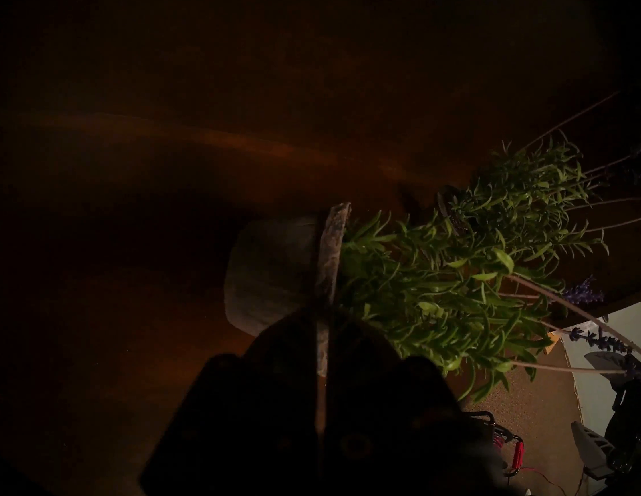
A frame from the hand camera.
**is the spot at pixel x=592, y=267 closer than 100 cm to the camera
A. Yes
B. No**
A. Yes

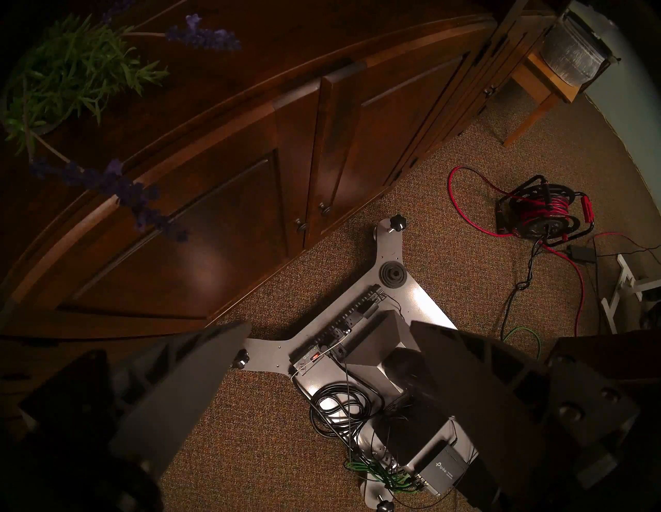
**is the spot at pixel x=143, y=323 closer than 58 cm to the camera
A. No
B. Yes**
B. Yes

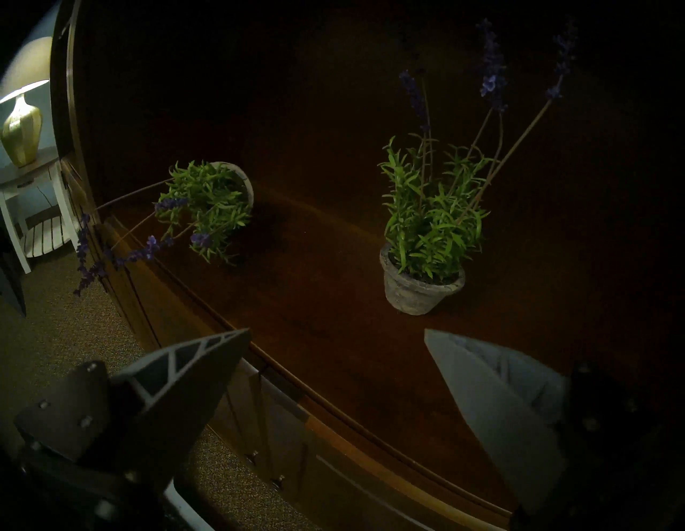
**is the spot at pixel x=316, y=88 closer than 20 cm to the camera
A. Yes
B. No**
B. No

